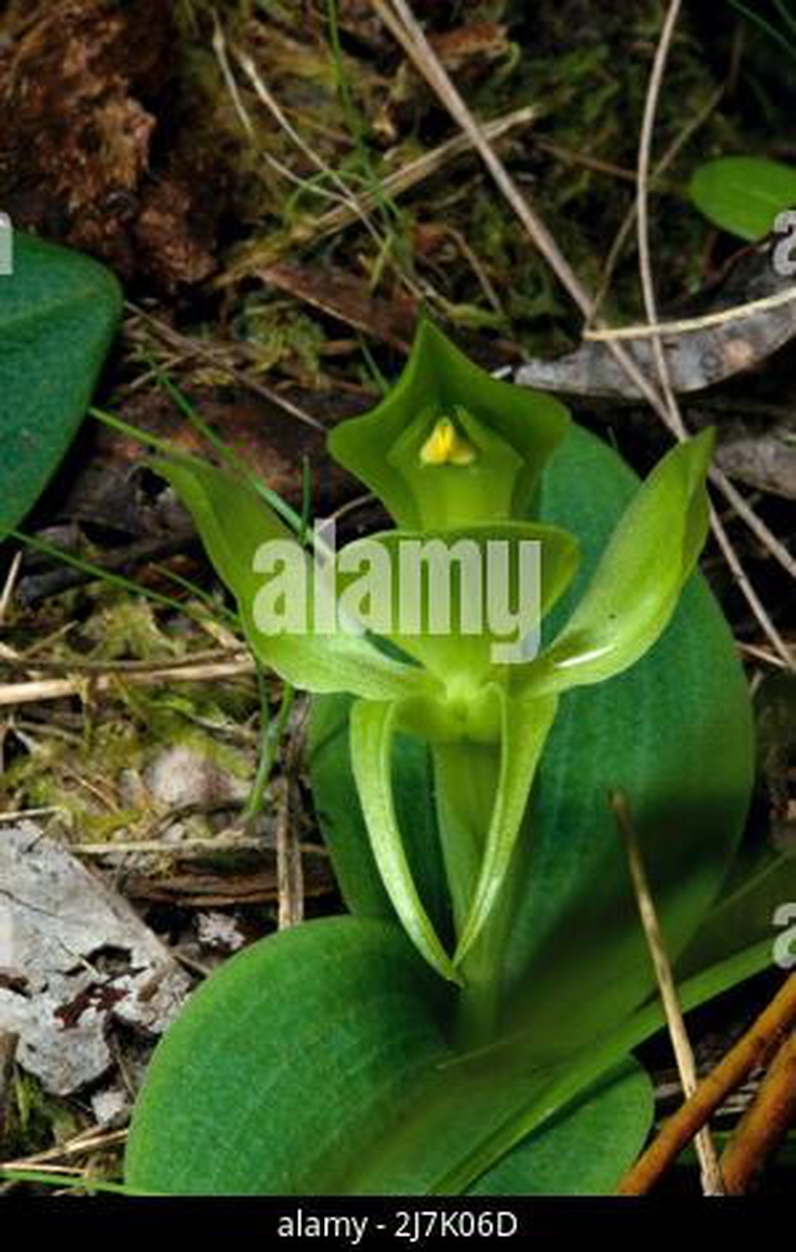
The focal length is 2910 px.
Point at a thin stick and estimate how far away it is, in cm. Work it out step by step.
Pixel: (664, 984)
Endpoints: (616, 792), (717, 1192)
Apparent size = sqrt((717 - 616)^2 + (1192 - 792)^2) = 413 px
True size: about 3.9 cm
Depth = focal length * true size / apparent size = 2910 * 3.9 / 413 = 27.5 cm
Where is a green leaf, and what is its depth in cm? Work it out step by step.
Pixel: (371, 1082)
Endpoints: (147, 1077), (648, 1093)
Apparent size = sqrt((648 - 147)^2 + (1093 - 1077)^2) = 501 px
True size: about 4.7 cm
Depth = focal length * true size / apparent size = 2910 * 4.7 / 501 = 27.3 cm
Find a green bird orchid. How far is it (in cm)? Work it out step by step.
Pixel: (483, 637)
Endpoints: (429, 323), (472, 1037)
Apparent size = sqrt((472 - 429)^2 + (1037 - 323)^2) = 715 px
True size: about 6.7 cm
Depth = focal length * true size / apparent size = 2910 * 6.7 / 715 = 27.3 cm
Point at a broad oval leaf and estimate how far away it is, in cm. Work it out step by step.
Pixel: (579, 771)
Endpoints: (547, 1053), (632, 472)
Apparent size = sqrt((632 - 547)^2 + (1053 - 472)^2) = 587 px
True size: about 6.0 cm
Depth = focal length * true size / apparent size = 2910 * 6.0 / 587 = 29.7 cm
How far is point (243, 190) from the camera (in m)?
0.365
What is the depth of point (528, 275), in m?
0.364
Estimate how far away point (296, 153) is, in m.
0.368
